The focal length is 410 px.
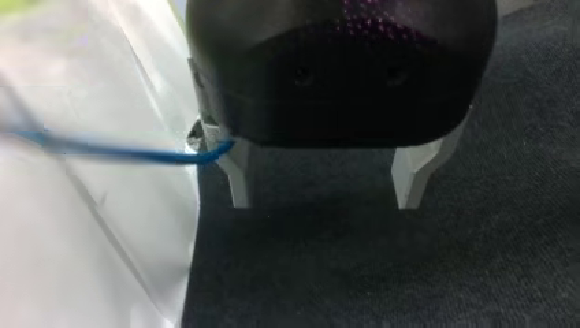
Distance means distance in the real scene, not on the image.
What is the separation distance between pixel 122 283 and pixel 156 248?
0.080 metres

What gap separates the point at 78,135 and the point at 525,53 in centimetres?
63.8

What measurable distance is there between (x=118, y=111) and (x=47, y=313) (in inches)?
10.47

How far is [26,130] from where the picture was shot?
1.202ft

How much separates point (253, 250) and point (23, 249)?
31.4 centimetres

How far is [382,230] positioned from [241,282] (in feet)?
0.674

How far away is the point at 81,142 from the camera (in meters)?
0.434

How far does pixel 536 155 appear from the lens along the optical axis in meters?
0.549

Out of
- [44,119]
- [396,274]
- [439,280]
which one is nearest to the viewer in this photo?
[44,119]

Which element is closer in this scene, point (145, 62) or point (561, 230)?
point (561, 230)

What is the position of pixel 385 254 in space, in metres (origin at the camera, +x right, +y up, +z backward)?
(0.115, -0.100, -0.531)

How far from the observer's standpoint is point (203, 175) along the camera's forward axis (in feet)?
2.312

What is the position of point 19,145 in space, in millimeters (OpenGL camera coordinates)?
(-234, 27, -355)

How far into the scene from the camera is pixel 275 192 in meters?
0.650

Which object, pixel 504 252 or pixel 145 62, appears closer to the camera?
pixel 504 252

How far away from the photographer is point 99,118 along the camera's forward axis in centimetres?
47.8

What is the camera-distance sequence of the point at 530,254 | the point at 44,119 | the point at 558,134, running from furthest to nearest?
the point at 558,134 > the point at 530,254 > the point at 44,119

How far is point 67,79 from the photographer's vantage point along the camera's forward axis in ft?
1.439

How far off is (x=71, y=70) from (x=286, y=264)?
35.1cm

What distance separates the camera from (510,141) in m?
0.583

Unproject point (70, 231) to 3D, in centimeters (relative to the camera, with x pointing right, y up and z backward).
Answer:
(-21.0, -5.1, -39.1)

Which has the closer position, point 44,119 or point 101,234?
point 44,119

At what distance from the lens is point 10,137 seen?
1.141ft
